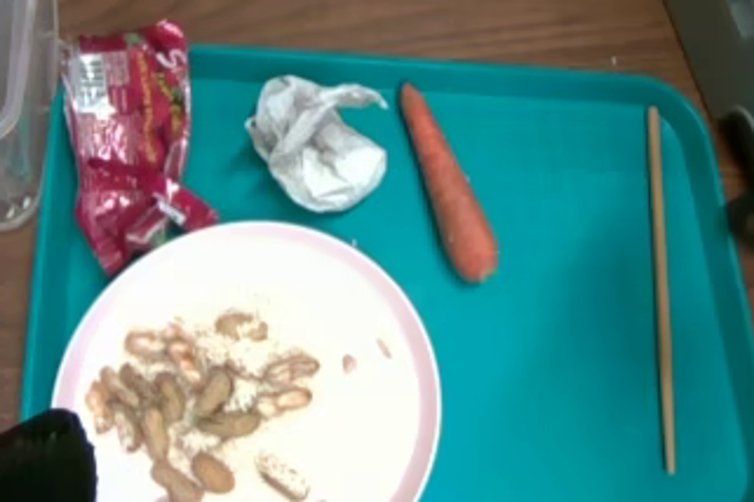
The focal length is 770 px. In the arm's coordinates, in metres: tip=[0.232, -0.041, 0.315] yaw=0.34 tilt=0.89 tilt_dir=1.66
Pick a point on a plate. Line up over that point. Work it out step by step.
Plate: pixel (275, 270)
Spot straight below the gripper: (257, 483)
Gap right in the image ≈ -0.002 m
Gap up in the image ≈ 0.107 m
Image right, in the arm's axes = (cos(yaw), sin(yaw)) = (cos(0.34), sin(0.34)) = (0.943, 0.333)
Image up, in the arm's axes = (-sin(yaw), cos(yaw)) = (-0.333, 0.943)
Move = gap right × image right + gap up × image up = -0.002 × (0.943, 0.333) + 0.107 × (-0.333, 0.943) = (-0.038, 0.100) m
Target = tip + move = (0.232, -0.041) + (-0.038, 0.100) = (0.194, 0.059) m
Distance to move = √((-0.038)² + 0.100²) = 0.107 m
Lined up before moving (within 0.02 m)? 0.107 ≥ 0.02, so no
